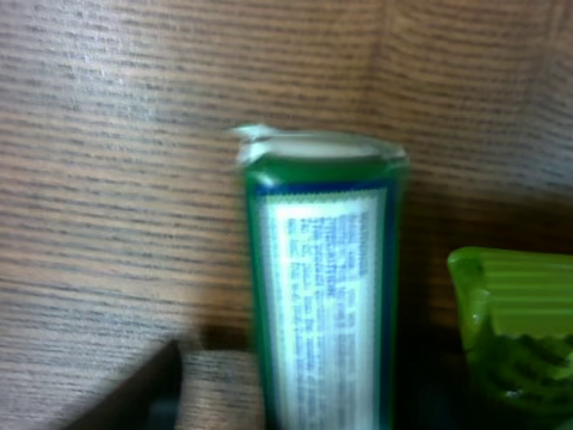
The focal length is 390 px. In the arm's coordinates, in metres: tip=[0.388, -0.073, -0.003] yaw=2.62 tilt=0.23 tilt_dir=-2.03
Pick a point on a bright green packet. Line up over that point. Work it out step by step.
Bright green packet: at (570, 317)
Spot straight below the gripper: (291, 352)
Error right in the picture ≈ 0.057 m
Error up in the picture ≈ 0.017 m
Picture right, in the arm's axes = (cos(yaw), sin(yaw)) = (cos(2.62), sin(2.62)) = (-0.867, 0.498)
Picture up, in the arm's axes = (-sin(yaw), cos(yaw)) = (-0.498, -0.867)
Move = error right * picture right + error up * picture up = 0.057 * (-0.867, 0.498) + 0.017 * (-0.498, -0.867) = (-0.058, 0.014) m
Goal = tip + move = (0.388, -0.073) + (-0.058, 0.014) = (0.330, -0.059) m
Length of the move = sqrt((-0.058)^2 + 0.014^2) = 0.060 m
Lined up to begin with (within 0.02 m)? 0.060 >= 0.02, so no
